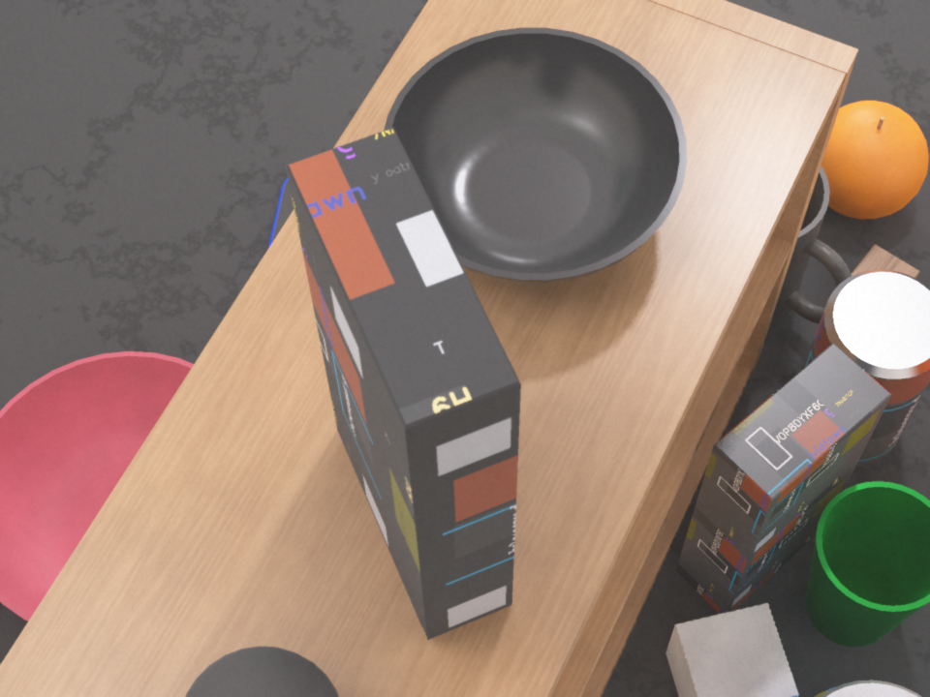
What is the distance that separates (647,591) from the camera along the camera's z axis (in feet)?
2.919

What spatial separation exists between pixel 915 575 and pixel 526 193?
34.2cm

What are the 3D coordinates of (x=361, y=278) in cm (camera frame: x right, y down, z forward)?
(-2.9, -1.9, 44.6)

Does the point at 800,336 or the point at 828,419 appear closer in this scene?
the point at 828,419

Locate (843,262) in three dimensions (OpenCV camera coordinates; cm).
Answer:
(21.1, -4.8, 90.1)

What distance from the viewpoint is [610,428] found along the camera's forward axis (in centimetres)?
62.5

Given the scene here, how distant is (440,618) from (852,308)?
0.370 metres

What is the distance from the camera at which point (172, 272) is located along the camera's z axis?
1006 mm

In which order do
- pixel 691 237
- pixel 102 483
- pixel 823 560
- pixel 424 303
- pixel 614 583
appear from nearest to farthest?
pixel 424 303
pixel 691 237
pixel 614 583
pixel 823 560
pixel 102 483

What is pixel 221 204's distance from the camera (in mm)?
1029

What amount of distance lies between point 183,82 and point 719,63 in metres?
0.477

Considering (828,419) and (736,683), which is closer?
(828,419)

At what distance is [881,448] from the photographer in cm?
91.7

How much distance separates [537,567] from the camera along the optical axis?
0.599 metres

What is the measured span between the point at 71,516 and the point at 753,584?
388 mm

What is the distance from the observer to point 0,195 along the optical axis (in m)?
1.035

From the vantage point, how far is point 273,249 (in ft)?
2.182
